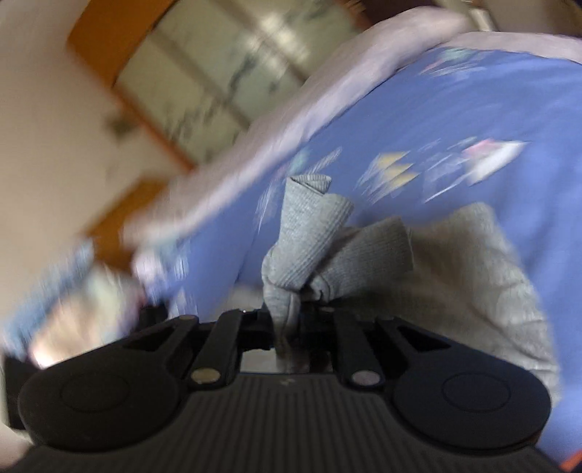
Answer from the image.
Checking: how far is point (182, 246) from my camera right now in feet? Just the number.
3.6
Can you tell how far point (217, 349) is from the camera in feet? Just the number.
0.2
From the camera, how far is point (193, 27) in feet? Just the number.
5.3
